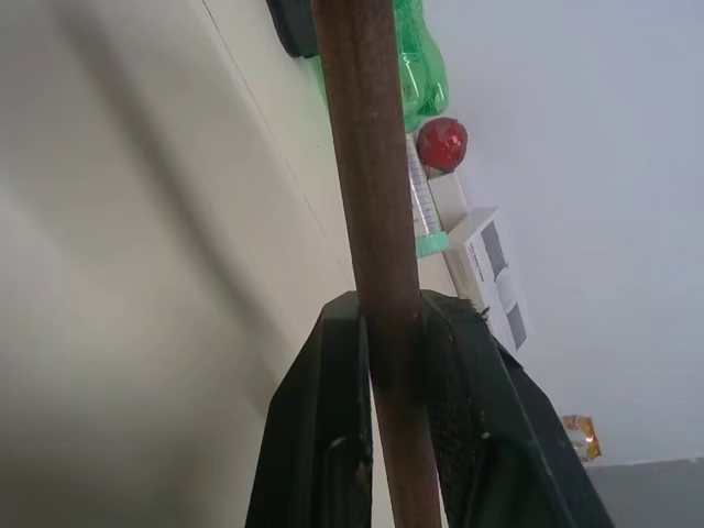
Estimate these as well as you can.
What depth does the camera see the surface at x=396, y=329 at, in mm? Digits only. 83
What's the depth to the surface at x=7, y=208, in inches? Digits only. 3.1
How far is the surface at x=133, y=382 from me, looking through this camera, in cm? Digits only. 9.0
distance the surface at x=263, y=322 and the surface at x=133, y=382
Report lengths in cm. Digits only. 5.1
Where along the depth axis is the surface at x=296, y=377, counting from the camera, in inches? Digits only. 2.7
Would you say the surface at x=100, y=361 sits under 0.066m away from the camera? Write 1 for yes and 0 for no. 0
